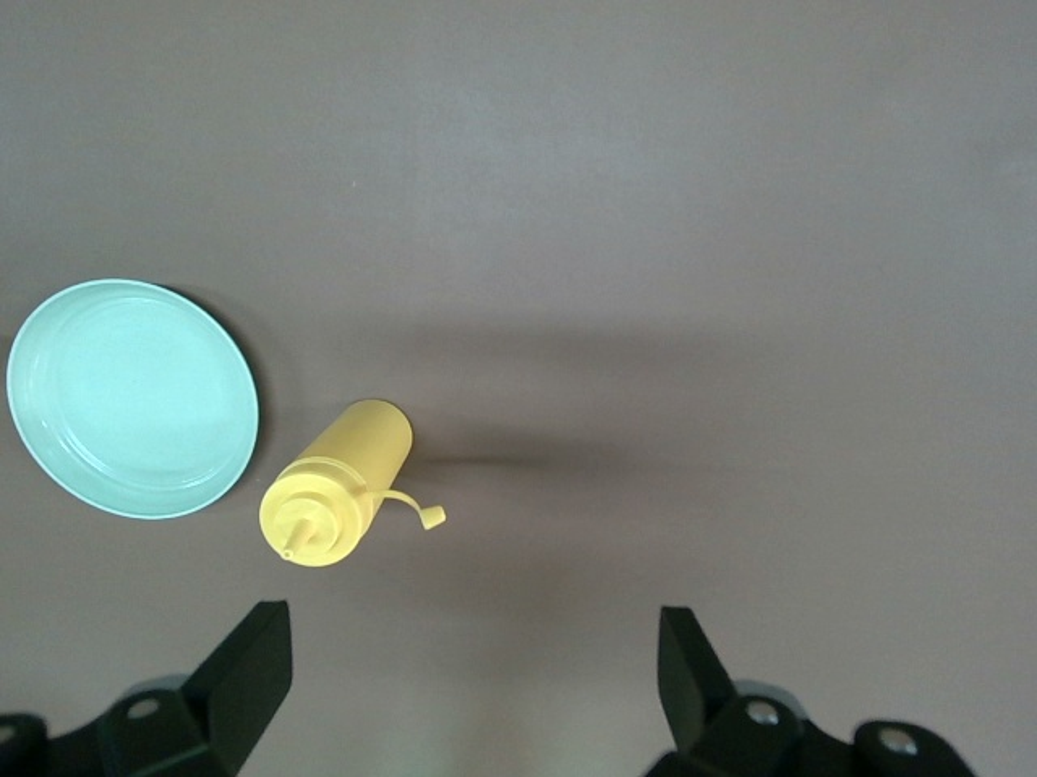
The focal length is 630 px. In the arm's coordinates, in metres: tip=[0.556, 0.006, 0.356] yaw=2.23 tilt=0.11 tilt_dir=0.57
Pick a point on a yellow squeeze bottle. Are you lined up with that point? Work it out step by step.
Yellow squeeze bottle: at (337, 488)
Where the gripper would land: (508, 367)
Error right in the image ≈ -0.098 m
Error up in the image ≈ -0.039 m
Image right, in the arm's axes = (cos(yaw), sin(yaw)) = (cos(2.23), sin(2.23)) = (-0.612, 0.790)
Image up, in the arm's axes = (-sin(yaw), cos(yaw)) = (-0.790, -0.612)
Move = error right × image right + error up × image up = -0.098 × (-0.612, 0.790) + (-0.039) × (-0.790, -0.612) = (0.091, -0.054) m
Target = tip + move = (0.556, 0.006) + (0.091, -0.054) = (0.647, -0.048) m
Length of the move = √(0.091² + (-0.054)²) = 0.106 m
Lined up (within 0.02 m)? 0.106 ≥ 0.02, so no
